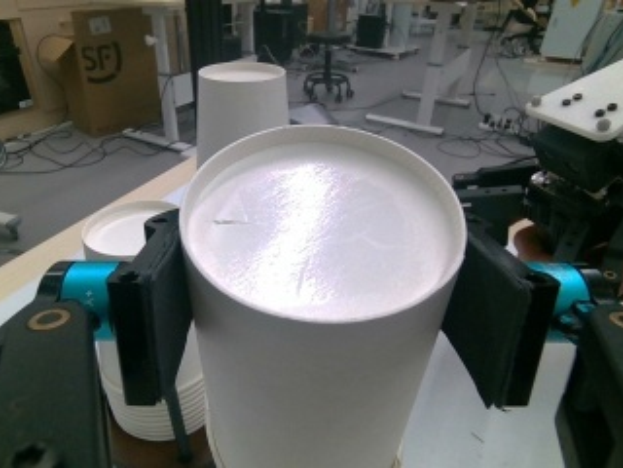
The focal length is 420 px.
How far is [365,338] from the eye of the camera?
7.4 centimetres

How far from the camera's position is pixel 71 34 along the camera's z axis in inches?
85.96

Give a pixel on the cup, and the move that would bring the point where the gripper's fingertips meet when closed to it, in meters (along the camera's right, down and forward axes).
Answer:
(320, 293), offset (0.002, 0.004, -0.035)

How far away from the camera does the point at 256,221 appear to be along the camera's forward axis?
90 millimetres

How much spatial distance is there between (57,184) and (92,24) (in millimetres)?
890

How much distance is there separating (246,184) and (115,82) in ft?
8.510

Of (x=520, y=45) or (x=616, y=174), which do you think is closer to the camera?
(x=616, y=174)

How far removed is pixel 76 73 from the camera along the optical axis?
7.099 feet

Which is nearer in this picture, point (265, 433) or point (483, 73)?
point (265, 433)

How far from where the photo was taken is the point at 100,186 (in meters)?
1.851

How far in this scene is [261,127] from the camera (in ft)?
0.833

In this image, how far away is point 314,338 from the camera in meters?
0.072

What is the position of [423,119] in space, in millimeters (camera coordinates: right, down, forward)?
(677, -697, 2649)

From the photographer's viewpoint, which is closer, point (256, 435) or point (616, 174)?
point (256, 435)

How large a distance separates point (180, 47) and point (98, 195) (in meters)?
0.928

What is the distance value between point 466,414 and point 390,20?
4549mm

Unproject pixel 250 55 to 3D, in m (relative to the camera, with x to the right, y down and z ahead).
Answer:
(-0.388, -1.118, 2.622)

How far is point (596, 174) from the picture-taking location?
0.236 metres
